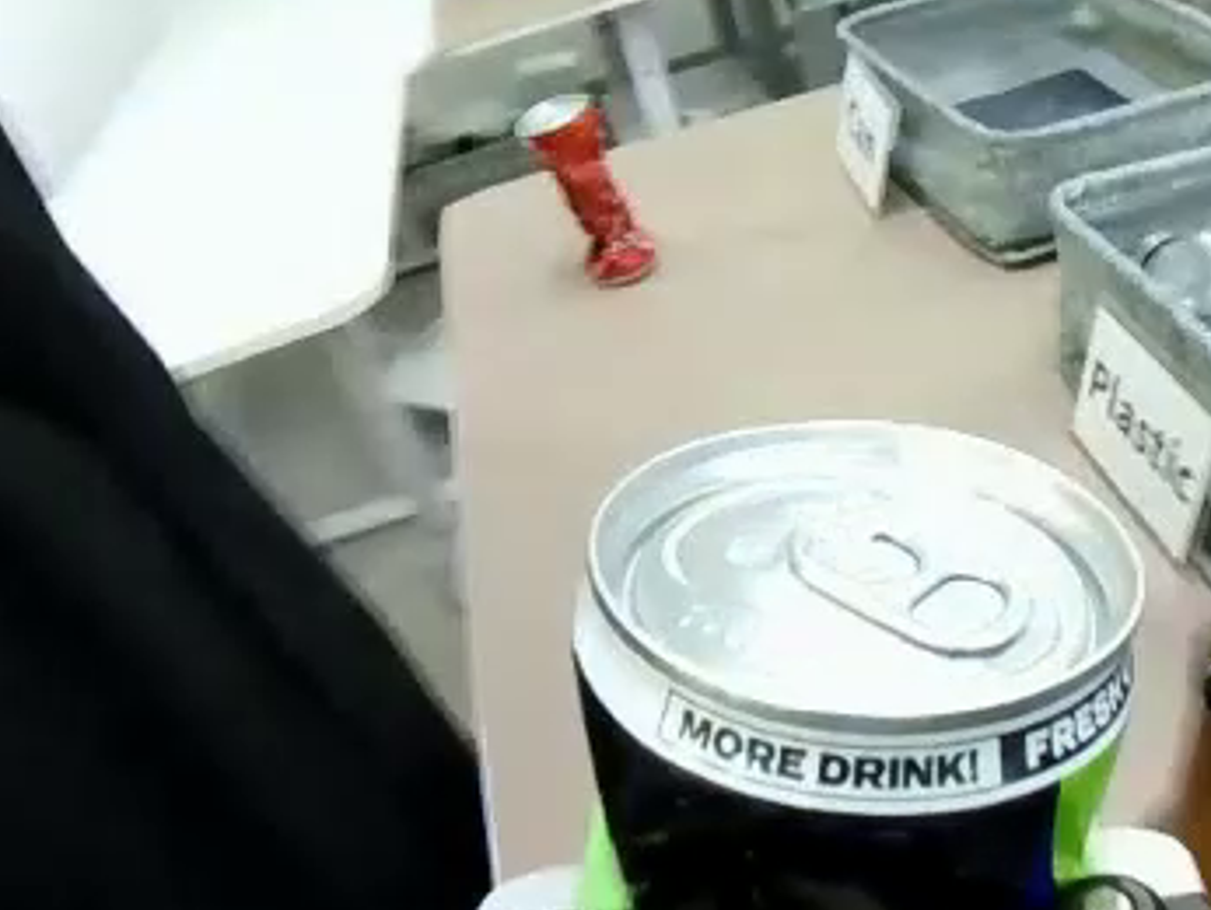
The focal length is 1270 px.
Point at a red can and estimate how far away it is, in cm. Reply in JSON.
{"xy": [596, 187], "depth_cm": 81.3}
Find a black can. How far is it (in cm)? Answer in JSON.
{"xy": [852, 750], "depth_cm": 10.6}
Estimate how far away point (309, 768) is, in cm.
47.3
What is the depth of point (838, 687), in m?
0.109
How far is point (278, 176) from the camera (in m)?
1.201
